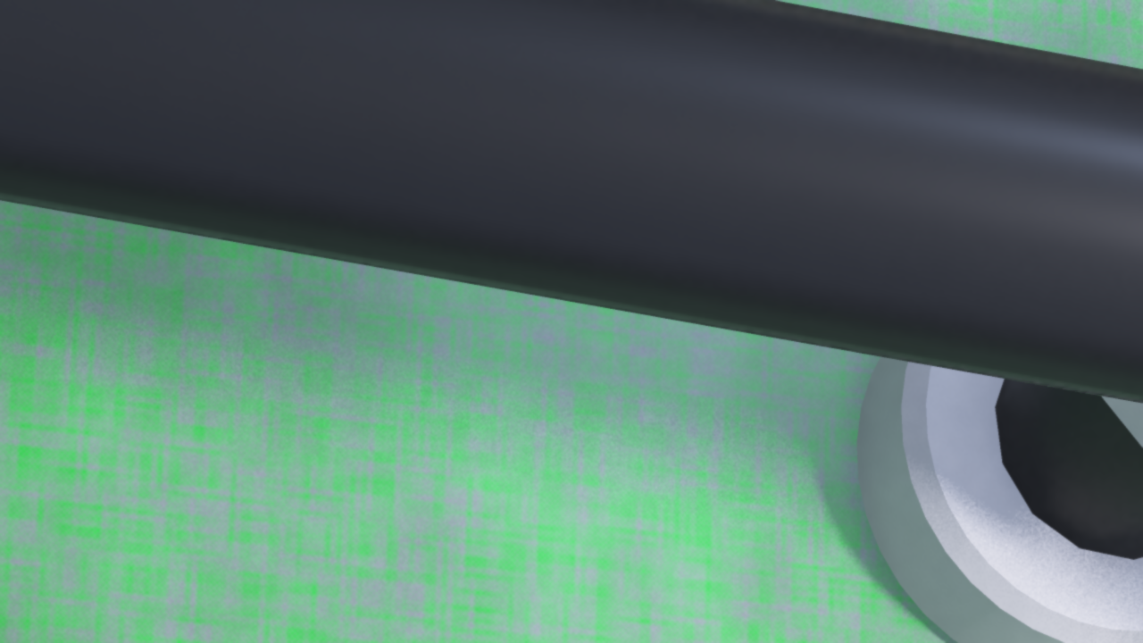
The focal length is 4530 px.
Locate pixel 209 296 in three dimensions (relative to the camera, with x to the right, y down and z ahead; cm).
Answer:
(-7.6, -0.5, 94.8)

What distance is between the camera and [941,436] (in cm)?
94.8

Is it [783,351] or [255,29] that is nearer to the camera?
[255,29]

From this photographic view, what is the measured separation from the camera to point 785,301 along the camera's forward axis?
2.422 ft

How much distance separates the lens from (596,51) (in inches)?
28.58

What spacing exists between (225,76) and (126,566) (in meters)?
0.229

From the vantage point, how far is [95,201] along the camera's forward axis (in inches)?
28.74

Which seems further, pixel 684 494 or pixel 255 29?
pixel 684 494

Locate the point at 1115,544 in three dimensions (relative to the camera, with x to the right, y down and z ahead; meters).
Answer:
(0.113, 0.046, 0.944)

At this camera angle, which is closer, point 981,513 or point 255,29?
point 255,29

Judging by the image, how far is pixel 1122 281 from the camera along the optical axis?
2.413 feet

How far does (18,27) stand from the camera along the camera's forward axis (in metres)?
0.712

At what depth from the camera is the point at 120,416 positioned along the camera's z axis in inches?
36.77

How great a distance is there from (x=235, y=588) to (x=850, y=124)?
0.246 meters

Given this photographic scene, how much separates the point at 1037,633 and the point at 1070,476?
0.126ft

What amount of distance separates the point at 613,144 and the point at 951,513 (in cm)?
24.1

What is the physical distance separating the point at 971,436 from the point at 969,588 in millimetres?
32

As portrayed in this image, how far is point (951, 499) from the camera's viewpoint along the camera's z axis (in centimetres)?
94.4

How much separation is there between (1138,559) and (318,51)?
299 mm

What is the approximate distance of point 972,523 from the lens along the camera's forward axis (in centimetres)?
94.4

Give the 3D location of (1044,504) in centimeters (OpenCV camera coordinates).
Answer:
(9.8, 3.8, 94.3)
